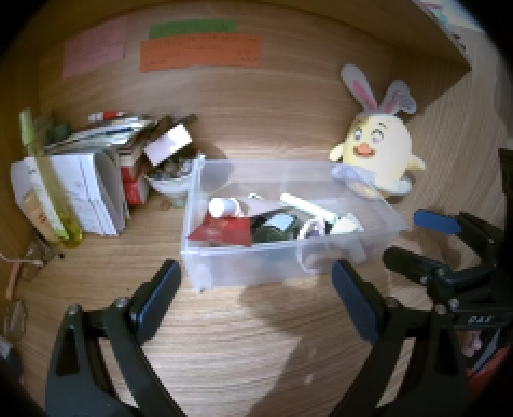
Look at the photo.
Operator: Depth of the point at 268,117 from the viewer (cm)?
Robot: 34.9 centimeters
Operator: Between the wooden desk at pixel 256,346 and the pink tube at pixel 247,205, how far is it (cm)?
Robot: 16.2 centimeters
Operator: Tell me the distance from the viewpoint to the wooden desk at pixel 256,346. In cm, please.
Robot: 15.5 centimeters
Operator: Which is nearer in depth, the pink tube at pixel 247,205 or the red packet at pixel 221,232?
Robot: the red packet
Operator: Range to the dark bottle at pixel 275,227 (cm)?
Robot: 20.5 centimeters
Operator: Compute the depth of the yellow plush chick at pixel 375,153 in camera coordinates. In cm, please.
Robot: 29.6 centimeters
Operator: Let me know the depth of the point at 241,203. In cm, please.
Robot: 23.4 centimeters
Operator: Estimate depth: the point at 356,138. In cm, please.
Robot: 32.8 centimeters
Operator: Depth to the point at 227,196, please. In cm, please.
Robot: 31.3 centimeters
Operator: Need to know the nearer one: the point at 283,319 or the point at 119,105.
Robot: the point at 283,319
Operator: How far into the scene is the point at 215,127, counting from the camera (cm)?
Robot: 33.7 centimeters
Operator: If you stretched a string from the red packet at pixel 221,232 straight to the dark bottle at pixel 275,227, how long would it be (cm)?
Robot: 5.7 centimeters
